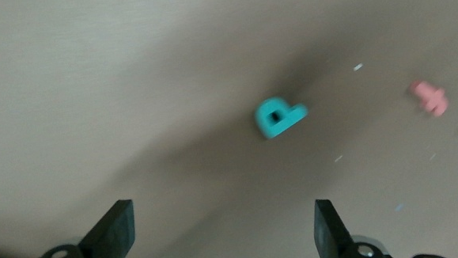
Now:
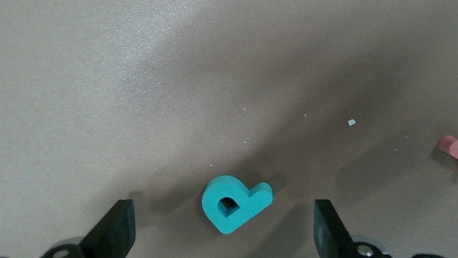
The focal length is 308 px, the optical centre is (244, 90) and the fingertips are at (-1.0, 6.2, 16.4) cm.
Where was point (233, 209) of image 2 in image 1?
[278, 120]
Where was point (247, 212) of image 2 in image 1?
[288, 122]
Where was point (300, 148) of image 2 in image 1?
[323, 82]
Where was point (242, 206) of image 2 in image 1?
[284, 118]
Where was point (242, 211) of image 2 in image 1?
[285, 121]
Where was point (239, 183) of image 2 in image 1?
[282, 103]
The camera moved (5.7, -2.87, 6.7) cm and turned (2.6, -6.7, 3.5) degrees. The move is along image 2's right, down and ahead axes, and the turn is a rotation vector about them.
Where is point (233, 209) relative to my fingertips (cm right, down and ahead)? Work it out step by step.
In image 1: (278, 120)
Lens distortion: small
Corrected for the turn = (278, 120) rotated by (-2.6, 6.7, -3.5) degrees = (318, 132)
Disparity in x = 318 - 233 = 85 px
Pixels from centre = 318 - 244 = 74 px
Depth = (focal length * move right - pixels from centre * move ahead) / disparity = (308 * 5.7 - 74 * 6.7) / 85 = (1755.6 - 495.8) / 85 = 1259.8 / 85 = 14.8 cm
Right of the camera = (x - centre x) * depth / focal length = (233 - 244) * 14.8 / 308 = -0.5 cm
Down from the camera = (y - centre y) * depth / focal length = (209 - 90) * 14.8 / 308 = 5.7 cm
Offset = (right, down, depth) - fingertips = (-0.5, 5.7, 14.8) - (-1.0, 6.2, 16.4) = (0.5, -0.5, -1.6) cm
Would the fingertips close on that exact spot? yes
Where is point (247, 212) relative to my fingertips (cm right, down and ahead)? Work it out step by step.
In image 1: (288, 122)
Lens distortion: small
Corrected for the turn = (288, 122) rotated by (-2.6, 6.7, -3.5) degrees = (328, 133)
Disparity in x = 328 - 247 = 81 px
Pixels from centre = 328 - 244 = 84 px
Depth = (focal length * move right - pixels from centre * move ahead) / disparity = (308 * 5.7 - 84 * 6.7) / 81 = (1755.6 - 562.8) / 81 = 1192.8 / 81 = 14.7 cm
Right of the camera = (x - centre x) * depth / focal length = (247 - 244) * 14.7 / 308 = 0.1 cm
Down from the camera = (y - centre y) * depth / focal length = (212 - 90) * 14.7 / 308 = 5.8 cm
Offset = (right, down, depth) - fingertips = (0.1, 5.8, 14.7) - (-1.0, 6.2, 16.4) = (1.1, -0.4, -1.7) cm
Would the fingertips close on that exact spot? yes
